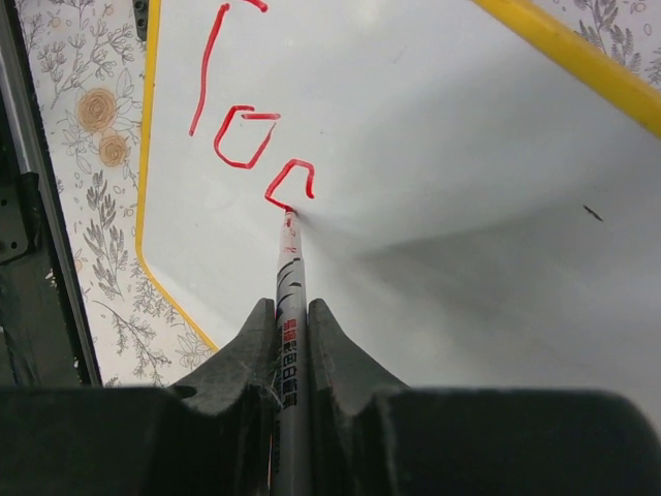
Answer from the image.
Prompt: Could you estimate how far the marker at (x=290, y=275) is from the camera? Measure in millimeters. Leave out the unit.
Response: 151

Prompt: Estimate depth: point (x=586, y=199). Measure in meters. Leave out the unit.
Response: 0.127

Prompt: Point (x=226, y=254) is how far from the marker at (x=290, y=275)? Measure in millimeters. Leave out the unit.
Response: 99

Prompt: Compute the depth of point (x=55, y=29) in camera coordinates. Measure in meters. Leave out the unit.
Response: 0.385

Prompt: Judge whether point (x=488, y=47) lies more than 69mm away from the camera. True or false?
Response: true

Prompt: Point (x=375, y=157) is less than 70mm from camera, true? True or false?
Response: false

